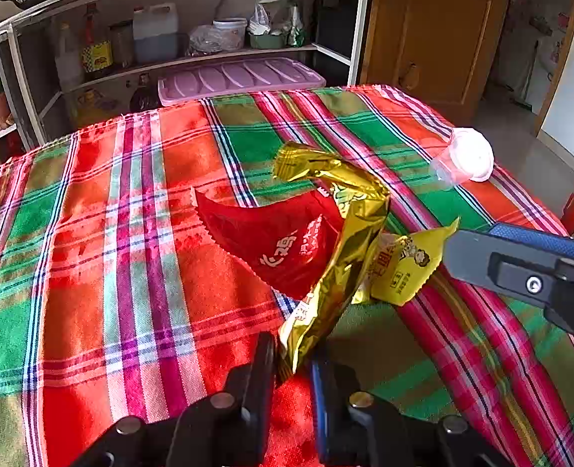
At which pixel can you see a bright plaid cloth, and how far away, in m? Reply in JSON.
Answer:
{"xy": [93, 267], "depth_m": 0.143}

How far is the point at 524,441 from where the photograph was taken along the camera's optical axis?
86 millimetres

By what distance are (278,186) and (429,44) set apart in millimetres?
1246

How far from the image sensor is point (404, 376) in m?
0.113

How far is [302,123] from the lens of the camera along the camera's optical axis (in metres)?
0.262

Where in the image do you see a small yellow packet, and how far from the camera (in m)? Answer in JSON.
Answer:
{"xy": [403, 261], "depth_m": 0.118}

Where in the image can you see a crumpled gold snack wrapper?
[344, 237]

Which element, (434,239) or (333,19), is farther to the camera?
(333,19)

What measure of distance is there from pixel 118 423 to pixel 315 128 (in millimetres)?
253

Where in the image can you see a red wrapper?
[273, 242]

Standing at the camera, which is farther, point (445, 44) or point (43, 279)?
point (445, 44)

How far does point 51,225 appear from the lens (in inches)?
6.46

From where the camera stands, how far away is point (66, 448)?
77 millimetres

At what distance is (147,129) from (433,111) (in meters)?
0.310

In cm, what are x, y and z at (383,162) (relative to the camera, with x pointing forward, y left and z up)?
(22.6, -7.4, 5.5)

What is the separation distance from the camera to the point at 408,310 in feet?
0.453

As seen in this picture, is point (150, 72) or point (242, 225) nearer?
point (242, 225)

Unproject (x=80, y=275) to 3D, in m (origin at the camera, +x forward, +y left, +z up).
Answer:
(0.139, 0.112, -0.020)

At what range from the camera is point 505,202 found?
204mm

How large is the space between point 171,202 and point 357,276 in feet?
0.412

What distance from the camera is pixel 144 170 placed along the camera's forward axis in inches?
7.82
